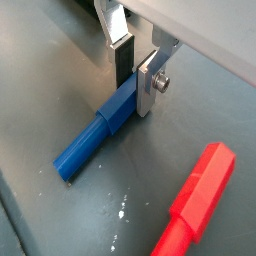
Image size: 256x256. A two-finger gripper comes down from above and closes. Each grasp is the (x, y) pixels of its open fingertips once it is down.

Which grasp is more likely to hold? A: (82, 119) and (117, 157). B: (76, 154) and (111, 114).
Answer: A

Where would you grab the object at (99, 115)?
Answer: [[82, 120], [117, 155]]

